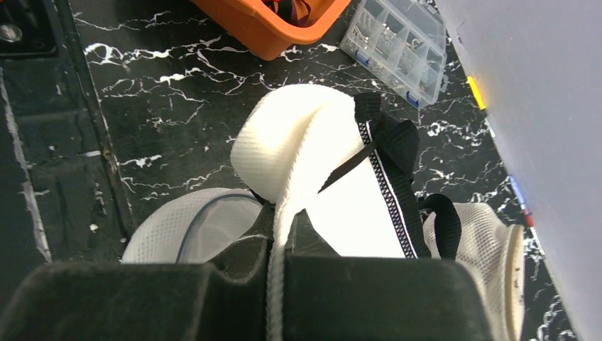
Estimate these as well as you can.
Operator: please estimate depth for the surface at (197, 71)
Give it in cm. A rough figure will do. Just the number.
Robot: 39
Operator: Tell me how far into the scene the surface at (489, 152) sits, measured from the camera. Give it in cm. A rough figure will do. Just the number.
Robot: 65
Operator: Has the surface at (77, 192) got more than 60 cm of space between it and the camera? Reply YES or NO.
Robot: NO
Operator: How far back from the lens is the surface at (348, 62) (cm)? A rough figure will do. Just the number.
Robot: 52
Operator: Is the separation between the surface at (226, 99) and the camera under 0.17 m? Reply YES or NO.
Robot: NO
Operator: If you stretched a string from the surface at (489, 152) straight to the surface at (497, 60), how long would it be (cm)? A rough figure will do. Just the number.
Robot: 20
